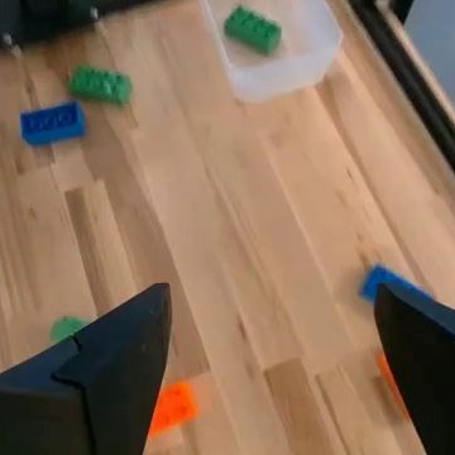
To fit around the green block at pixel (x=95, y=84), the fingers should spread 3.6 cm.
For the blue block at pixel (x=56, y=124), the width is 3.5 cm.
Taking its longest dimension, the blue block at pixel (x=56, y=124) measures about 7.1 cm.
From the viewpoint of this photo, the green block at pixel (x=95, y=84) is 47.2 cm away.
From the look of it, the blue block at pixel (x=56, y=124) is 45.7 cm from the camera.
The true length of the green block at pixel (x=95, y=84), not its pixel size, is 7.2 cm.
